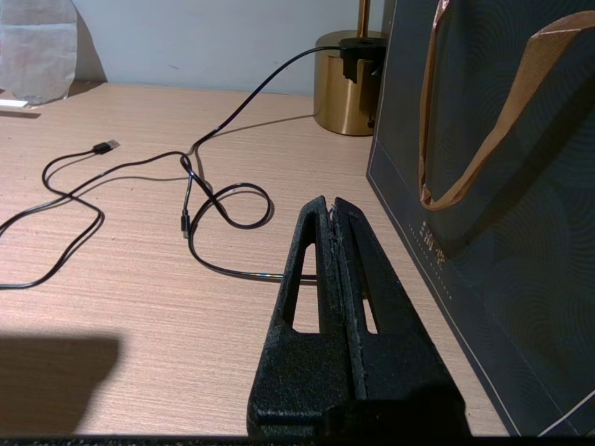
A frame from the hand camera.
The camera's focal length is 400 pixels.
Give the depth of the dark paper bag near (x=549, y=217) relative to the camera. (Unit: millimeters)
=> 213
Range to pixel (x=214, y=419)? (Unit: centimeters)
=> 27.2
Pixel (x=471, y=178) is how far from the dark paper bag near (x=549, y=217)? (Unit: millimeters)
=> 45
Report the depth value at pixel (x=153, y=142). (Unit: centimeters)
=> 52.4
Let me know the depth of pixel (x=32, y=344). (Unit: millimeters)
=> 310
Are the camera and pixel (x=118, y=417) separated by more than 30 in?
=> No
